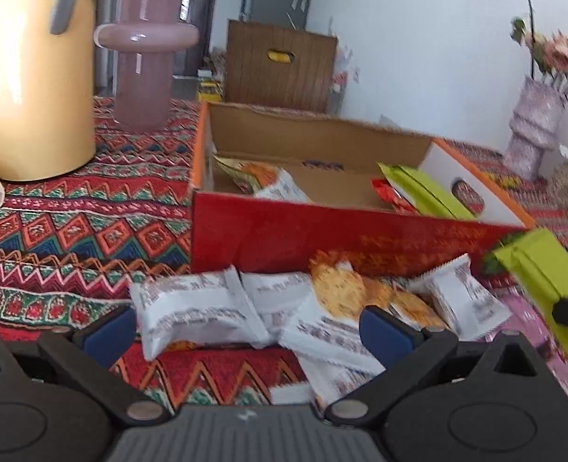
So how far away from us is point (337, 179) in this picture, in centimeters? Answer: Its depth is about 43.3 cm.
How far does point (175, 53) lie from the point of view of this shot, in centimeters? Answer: Around 43.0 cm.
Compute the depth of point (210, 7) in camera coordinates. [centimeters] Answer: It's about 389.2 cm away.
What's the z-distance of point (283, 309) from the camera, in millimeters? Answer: It's 215 mm away.
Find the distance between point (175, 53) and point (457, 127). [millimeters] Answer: About 1069 mm, straight-line.
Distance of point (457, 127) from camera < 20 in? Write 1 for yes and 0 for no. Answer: 0
